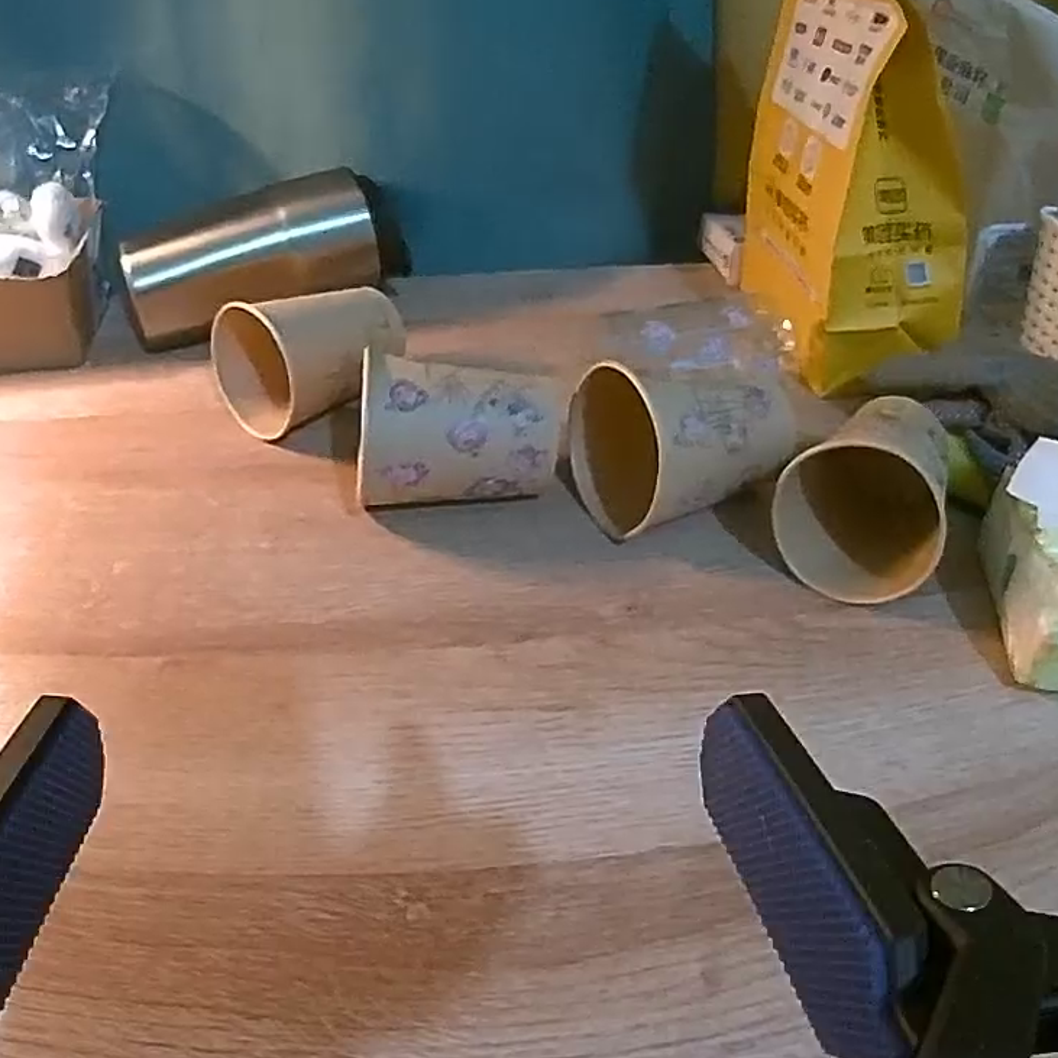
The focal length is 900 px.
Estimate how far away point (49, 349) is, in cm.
52.2
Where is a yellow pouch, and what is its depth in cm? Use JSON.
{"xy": [851, 207], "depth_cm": 40.9}
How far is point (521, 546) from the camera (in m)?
0.384
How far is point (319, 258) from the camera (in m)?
0.531
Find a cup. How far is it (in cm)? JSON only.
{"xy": [675, 443], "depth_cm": 34.3}
